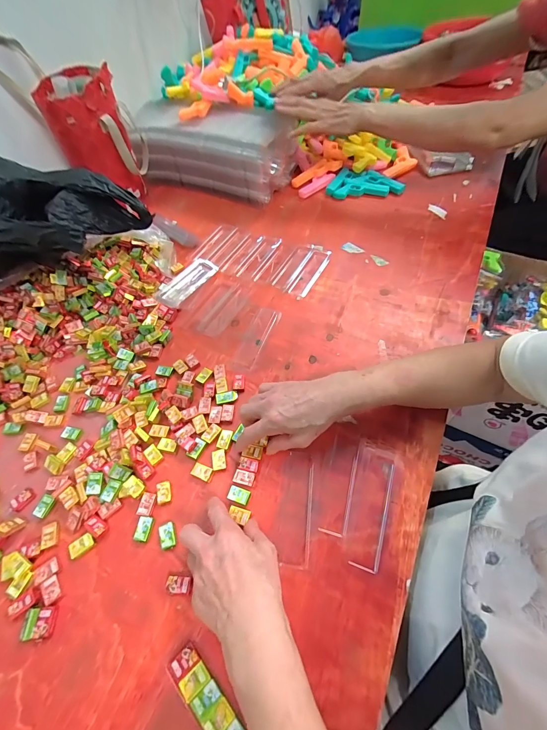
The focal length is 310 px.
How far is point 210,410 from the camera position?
44.1cm

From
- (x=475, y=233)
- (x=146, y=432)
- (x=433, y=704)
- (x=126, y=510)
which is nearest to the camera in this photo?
(x=433, y=704)

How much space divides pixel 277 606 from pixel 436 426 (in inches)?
11.17

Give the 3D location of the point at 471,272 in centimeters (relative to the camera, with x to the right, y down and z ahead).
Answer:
(36.0, -16.8, 56.2)

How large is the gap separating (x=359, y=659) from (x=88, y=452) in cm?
39.1

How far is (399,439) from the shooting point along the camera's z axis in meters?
0.403

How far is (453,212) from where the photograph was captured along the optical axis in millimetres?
665

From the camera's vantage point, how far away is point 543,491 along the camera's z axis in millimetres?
244

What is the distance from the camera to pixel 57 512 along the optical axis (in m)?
0.384

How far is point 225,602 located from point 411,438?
28.3 centimetres

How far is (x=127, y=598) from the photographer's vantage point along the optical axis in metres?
0.331

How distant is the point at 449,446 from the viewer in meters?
0.939

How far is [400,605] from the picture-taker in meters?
0.310

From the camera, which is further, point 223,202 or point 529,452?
point 223,202

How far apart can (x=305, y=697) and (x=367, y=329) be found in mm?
432

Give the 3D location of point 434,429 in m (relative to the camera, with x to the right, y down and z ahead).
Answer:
(0.211, 0.084, 0.405)

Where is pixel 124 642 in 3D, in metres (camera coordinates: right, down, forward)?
(-0.150, 0.280, 0.312)

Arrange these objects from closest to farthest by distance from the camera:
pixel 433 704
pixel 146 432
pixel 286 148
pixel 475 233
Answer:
pixel 433 704 → pixel 146 432 → pixel 475 233 → pixel 286 148

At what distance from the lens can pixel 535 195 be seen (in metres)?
0.848

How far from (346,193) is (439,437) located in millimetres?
587

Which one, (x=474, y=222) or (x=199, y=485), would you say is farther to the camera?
(x=474, y=222)

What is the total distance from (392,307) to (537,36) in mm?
736

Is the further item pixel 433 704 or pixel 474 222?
pixel 474 222
